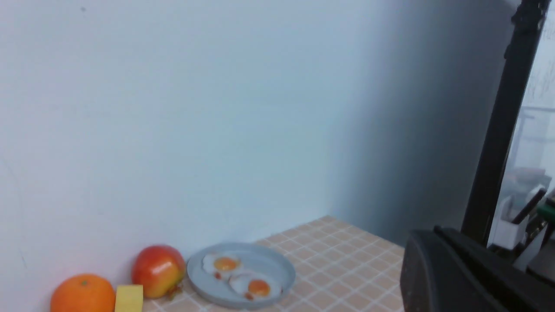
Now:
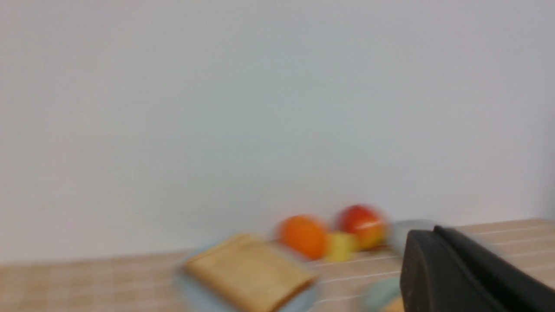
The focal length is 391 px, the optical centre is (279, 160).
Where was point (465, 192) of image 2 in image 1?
[264, 207]
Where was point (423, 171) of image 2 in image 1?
[222, 195]
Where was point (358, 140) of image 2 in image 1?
[146, 175]
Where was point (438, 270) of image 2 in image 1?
on the gripper
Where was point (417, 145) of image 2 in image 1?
[212, 171]
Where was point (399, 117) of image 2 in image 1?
[188, 146]
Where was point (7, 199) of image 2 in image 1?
out of view
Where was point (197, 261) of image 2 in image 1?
out of view
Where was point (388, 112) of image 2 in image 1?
[176, 141]
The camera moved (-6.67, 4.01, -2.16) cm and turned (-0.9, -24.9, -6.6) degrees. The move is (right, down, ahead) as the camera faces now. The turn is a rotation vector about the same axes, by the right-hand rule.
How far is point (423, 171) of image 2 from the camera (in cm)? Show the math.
Match in image 1: (222, 195)
Lens distortion: small
With the camera's turn undone = (222, 195) rotated by (0.9, 24.9, 6.6) degrees = (392, 193)
Disparity in x = 392 − 423 = -31 px
Pixels from centre = 392 − 279 = 113 px
Depth = (focal length × move right − pixels from centre × move ahead) ÷ disparity = (391 × (-6.67) − 113 × (-2.16)) ÷ (-31) = (-2607.97 − (-244.08)) ÷ (-31) = -2363.89 ÷ (-31) = 76.3 cm
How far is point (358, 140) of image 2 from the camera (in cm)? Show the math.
Match in image 1: (146, 175)
Lens distortion: small
With the camera's turn undone = (146, 175) rotated by (0.9, 24.9, 6.6) degrees = (320, 163)
Disparity in x = 320 − 358 = -38 px
Pixels from centre = 320 − 279 = 41 px
Depth = (focal length × move right − pixels from centre × move ahead) ÷ disparity = (391 × (-6.67) − 41 × (-2.16)) ÷ (-38) = (-2607.97 − (-88.56)) ÷ (-38) = -2519.41 ÷ (-38) = 66.3 cm
